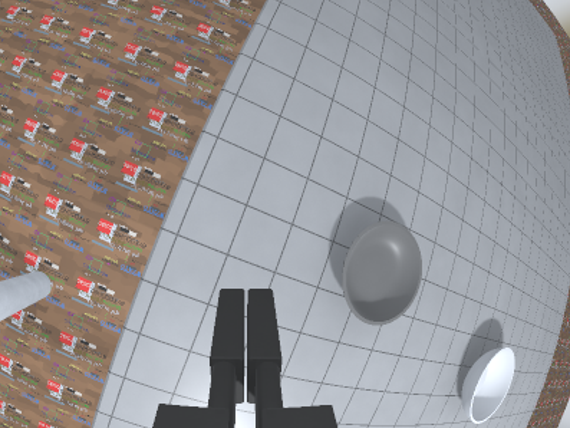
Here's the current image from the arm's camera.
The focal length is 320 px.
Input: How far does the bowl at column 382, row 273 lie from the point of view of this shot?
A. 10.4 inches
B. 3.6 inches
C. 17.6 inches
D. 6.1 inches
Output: A.
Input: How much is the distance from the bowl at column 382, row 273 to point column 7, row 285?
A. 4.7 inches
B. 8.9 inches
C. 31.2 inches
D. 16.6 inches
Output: C.
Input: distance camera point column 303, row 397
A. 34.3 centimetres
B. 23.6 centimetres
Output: B.
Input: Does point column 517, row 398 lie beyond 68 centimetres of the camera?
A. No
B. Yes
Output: A.
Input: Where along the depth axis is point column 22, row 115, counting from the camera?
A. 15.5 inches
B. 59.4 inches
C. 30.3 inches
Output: C.
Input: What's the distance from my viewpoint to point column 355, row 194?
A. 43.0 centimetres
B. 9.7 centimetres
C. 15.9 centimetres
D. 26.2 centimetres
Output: D.
